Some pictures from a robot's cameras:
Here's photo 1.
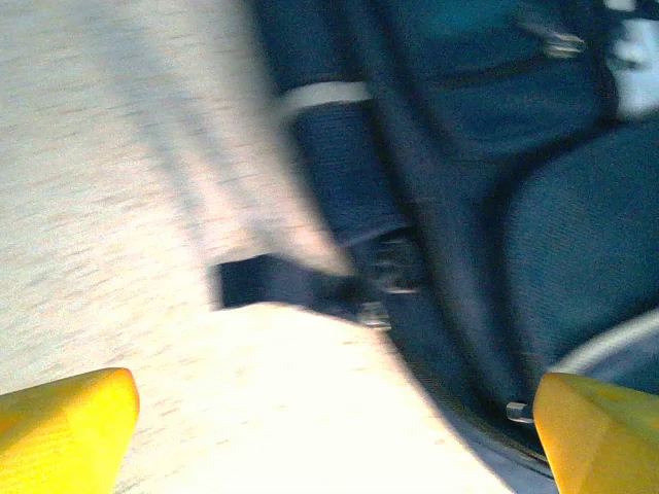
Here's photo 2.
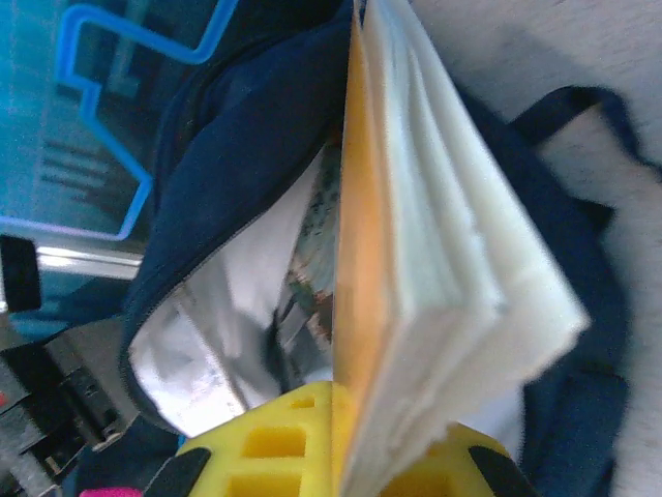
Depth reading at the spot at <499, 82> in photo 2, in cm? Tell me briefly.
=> Estimated at 31.3 centimeters.
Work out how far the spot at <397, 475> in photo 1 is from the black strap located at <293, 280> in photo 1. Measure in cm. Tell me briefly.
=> ~14.0 centimeters
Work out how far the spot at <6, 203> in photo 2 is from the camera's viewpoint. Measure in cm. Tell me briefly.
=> 67.7 centimeters.
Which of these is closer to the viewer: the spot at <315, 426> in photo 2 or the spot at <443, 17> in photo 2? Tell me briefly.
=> the spot at <315, 426> in photo 2
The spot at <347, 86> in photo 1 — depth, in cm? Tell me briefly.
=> I'd estimate 20.7 centimeters.
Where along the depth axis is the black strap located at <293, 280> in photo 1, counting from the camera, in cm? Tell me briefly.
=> 21.0 centimeters, roughly.
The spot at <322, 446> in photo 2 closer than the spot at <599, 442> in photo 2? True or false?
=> true
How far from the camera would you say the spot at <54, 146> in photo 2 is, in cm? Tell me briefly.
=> About 58.4 centimeters from the camera.
